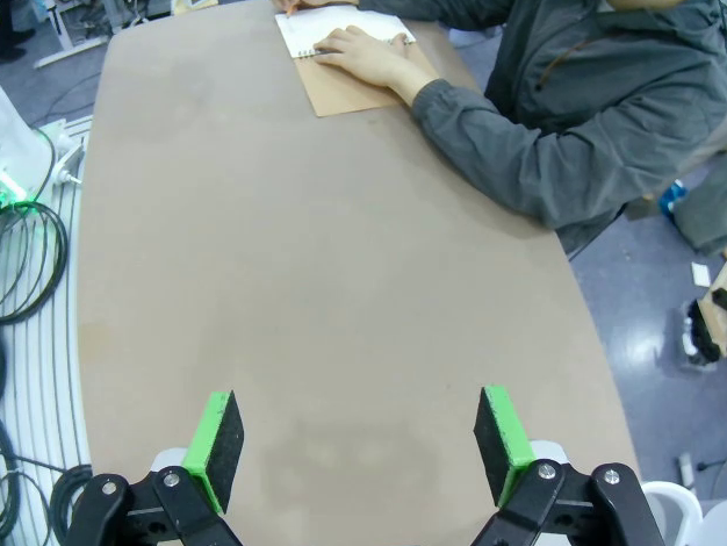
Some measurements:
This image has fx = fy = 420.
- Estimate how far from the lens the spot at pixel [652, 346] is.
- about 1.433 metres
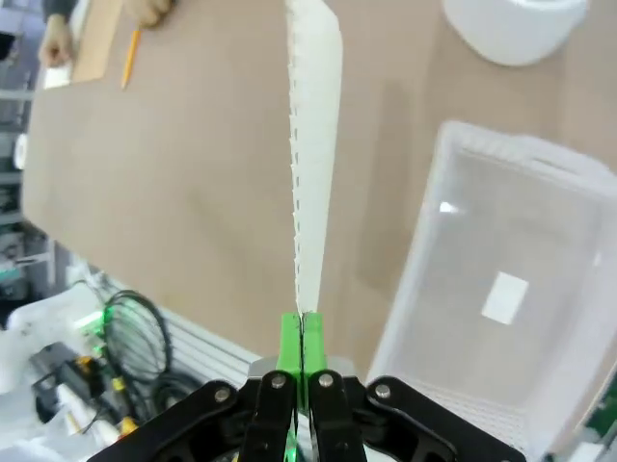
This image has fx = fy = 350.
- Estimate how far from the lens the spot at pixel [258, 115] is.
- about 0.394 metres
